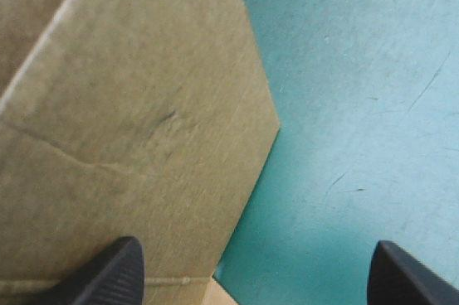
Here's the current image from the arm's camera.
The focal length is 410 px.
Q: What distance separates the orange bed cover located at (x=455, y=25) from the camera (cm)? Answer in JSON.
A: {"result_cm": null}
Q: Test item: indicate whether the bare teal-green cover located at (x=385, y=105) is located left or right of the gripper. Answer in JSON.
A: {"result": "right"}
